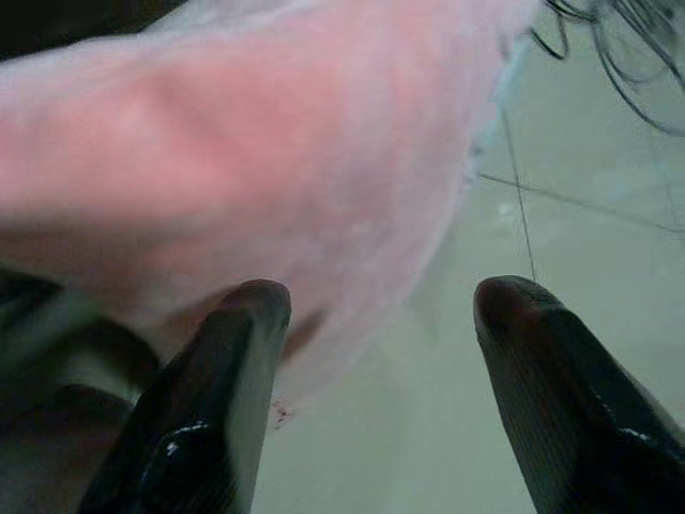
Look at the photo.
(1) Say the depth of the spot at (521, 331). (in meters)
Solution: 0.078 meters
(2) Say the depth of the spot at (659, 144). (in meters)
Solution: 0.945 meters
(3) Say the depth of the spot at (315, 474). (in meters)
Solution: 0.419 meters
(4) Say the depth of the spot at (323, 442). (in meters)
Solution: 0.432 meters
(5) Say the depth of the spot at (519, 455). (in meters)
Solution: 0.078 meters
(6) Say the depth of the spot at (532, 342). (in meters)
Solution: 0.074 meters
